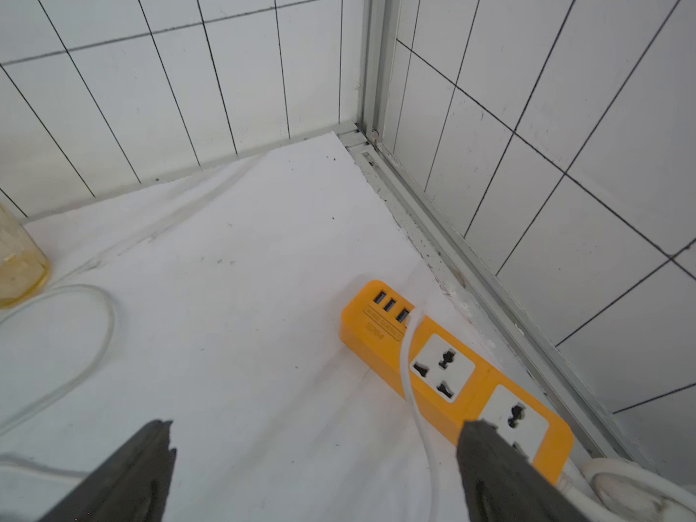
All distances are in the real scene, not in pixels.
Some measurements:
The distance separating the spot at (231, 6) and the spot at (643, 261) is roughly 403 mm.
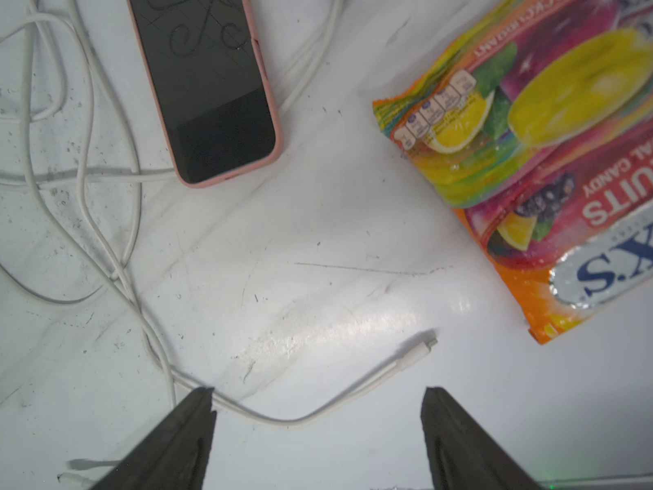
The distance separating the spot at (69, 388) and the spot at (267, 101) is roughly 281 mm.
